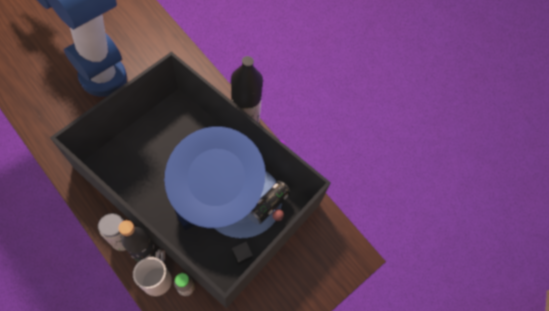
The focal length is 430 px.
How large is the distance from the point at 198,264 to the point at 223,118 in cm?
44.0

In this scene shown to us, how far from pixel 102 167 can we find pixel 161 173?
164 millimetres

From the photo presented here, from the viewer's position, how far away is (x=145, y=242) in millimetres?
1072

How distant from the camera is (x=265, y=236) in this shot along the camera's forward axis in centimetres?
124.2

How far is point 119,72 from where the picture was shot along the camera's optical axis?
1.412 meters

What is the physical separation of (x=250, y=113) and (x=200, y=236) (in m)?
0.378

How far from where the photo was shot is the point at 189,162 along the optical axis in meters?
1.173

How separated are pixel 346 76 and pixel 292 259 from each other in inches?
68.38

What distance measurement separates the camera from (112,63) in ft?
4.387

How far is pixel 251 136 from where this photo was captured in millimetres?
1291

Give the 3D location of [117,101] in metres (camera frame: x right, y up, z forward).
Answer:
(-0.429, 0.147, 1.244)

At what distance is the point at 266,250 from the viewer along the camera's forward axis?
1055mm

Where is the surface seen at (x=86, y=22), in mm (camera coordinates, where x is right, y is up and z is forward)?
(-436, 309, 1074)

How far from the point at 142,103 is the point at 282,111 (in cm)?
129.5

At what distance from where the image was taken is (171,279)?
1.169 metres

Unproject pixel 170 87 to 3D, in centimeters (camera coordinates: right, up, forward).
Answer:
(-32.3, 21.1, 140.3)

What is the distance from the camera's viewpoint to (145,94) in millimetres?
1324

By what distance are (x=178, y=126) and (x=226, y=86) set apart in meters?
0.214
